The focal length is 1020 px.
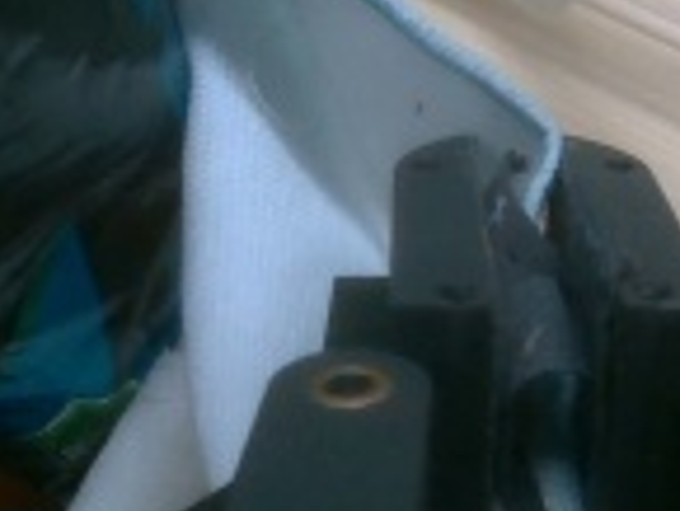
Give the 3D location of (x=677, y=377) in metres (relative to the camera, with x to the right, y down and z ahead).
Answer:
(0.026, 0.009, 0.077)

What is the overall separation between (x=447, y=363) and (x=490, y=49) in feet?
0.529

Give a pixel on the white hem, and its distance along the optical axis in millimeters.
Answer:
(532, 175), 109 millimeters

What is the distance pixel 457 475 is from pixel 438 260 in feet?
0.056

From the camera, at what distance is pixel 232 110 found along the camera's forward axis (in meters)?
0.157

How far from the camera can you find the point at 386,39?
5.18 inches

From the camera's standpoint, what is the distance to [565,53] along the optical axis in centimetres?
22.5

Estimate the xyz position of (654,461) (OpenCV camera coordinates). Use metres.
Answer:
(0.024, 0.016, 0.079)

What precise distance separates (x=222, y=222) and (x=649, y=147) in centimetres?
10.2

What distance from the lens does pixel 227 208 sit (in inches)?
6.01

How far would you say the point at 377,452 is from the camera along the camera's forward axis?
0.065m

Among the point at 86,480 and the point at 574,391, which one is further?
the point at 86,480

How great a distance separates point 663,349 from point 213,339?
8.4 cm

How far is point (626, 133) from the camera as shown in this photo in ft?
0.697

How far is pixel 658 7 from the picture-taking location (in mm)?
229

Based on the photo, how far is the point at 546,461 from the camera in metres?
0.086
